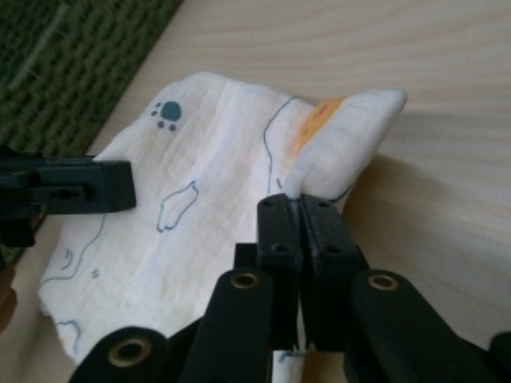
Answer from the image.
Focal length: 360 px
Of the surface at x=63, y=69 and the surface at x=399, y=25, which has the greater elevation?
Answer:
surface at x=63, y=69
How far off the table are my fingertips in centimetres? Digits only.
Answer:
3.4
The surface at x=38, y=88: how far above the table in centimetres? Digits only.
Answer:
6.0
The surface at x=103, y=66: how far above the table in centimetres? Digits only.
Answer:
2.8
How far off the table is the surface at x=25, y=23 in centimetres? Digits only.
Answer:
9.0
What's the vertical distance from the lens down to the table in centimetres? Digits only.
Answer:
12.0
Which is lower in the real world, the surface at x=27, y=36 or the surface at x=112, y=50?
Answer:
surface at x=112, y=50
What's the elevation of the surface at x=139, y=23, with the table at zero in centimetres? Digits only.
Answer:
2.3
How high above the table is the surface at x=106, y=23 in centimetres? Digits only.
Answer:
4.4
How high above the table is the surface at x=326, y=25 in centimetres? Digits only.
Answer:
0.0
